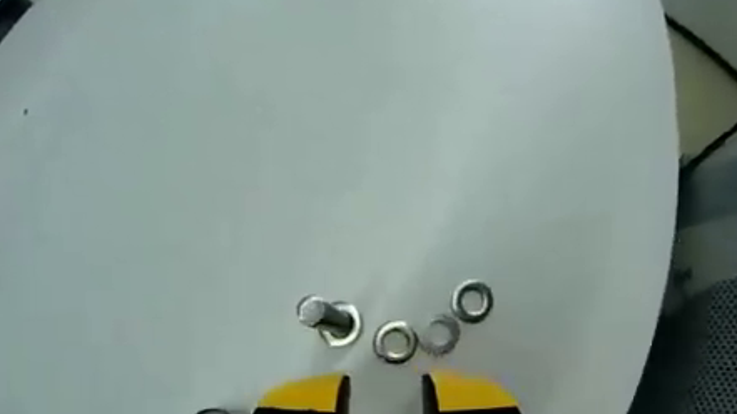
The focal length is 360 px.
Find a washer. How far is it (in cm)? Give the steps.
Location: (396, 328)
Edges: (380, 327), (410, 357)
Size in pixels = sqrt((410 - 380)^2 + (357 - 327)^2) = 42 px
Actual size ≈ 2.0 cm
Depth = focal length * actual size / size in pixels = 360 * 2.0 / 42 = 17.1 cm
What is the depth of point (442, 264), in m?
0.17
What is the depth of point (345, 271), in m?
0.17
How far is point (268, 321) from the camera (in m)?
0.16
